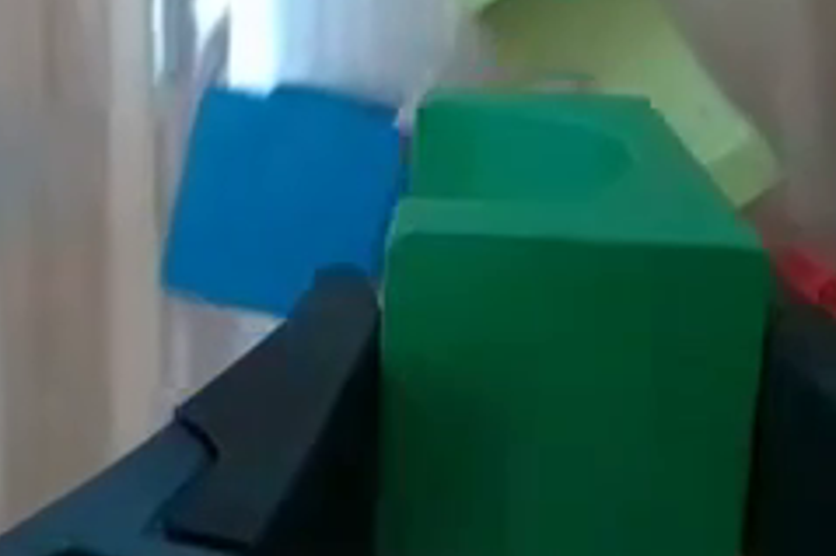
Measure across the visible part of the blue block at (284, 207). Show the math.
True size ≈ 4.0 cm
Edge pixels: (262, 307), (312, 89)
Size in the image = √((312 - 262)² + (307 - 89)²) = 224 px
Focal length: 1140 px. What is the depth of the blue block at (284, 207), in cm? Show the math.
Distance = focal length · true size / size in the image = 1140 · 4.0 / 224 = 20.4 cm
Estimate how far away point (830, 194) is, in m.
0.218
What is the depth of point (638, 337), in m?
0.088
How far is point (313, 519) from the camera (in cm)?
7.0
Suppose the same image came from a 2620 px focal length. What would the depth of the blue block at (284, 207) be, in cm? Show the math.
Distance = focal length · true size / size in the image = 2620 · 4.0 / 224 = 46.8 cm
